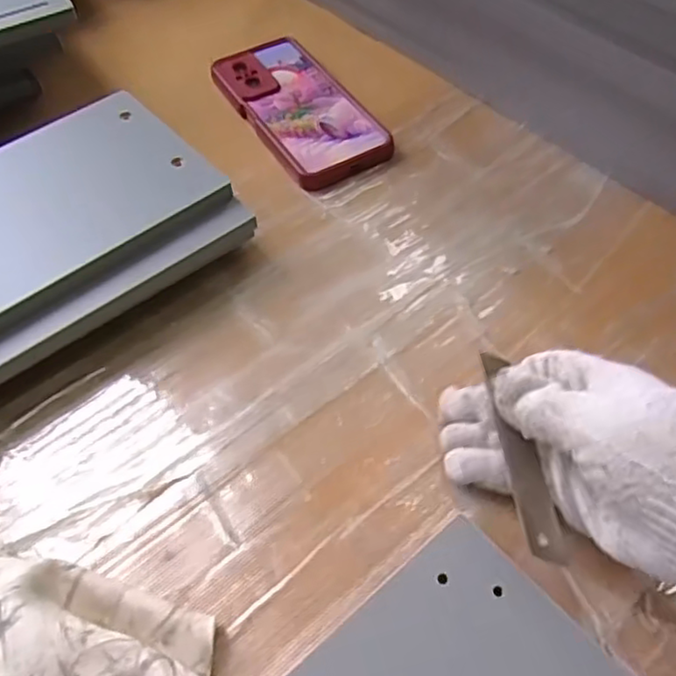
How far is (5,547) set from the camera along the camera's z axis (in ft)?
1.101

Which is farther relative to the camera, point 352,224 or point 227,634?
point 352,224

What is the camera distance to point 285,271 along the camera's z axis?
0.438 meters

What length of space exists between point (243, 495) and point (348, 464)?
0.189 ft

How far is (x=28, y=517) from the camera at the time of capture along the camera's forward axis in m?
0.349

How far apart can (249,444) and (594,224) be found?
0.274 metres

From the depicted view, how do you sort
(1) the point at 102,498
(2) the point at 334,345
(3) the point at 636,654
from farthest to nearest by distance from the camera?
(2) the point at 334,345 → (1) the point at 102,498 → (3) the point at 636,654

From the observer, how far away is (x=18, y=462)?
36.7 centimetres

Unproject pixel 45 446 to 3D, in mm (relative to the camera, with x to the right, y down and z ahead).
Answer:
(-162, 60, 374)

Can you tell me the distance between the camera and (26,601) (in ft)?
0.934

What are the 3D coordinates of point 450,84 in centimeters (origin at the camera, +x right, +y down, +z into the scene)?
(9.4, -21.1, 56.3)

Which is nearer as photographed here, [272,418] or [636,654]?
[636,654]

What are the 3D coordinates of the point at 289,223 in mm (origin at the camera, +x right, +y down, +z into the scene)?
(-33, -78, 464)

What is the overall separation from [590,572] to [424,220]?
0.804ft

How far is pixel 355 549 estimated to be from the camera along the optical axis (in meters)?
0.337

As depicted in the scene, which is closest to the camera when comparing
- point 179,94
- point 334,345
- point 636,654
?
point 636,654

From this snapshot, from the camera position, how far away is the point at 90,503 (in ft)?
1.160

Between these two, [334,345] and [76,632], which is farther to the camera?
[334,345]

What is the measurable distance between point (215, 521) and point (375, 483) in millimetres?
84

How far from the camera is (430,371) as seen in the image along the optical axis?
39.4 centimetres

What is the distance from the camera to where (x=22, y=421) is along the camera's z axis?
385 millimetres

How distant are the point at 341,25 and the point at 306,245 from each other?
28.2 centimetres

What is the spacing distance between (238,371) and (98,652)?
0.167 m
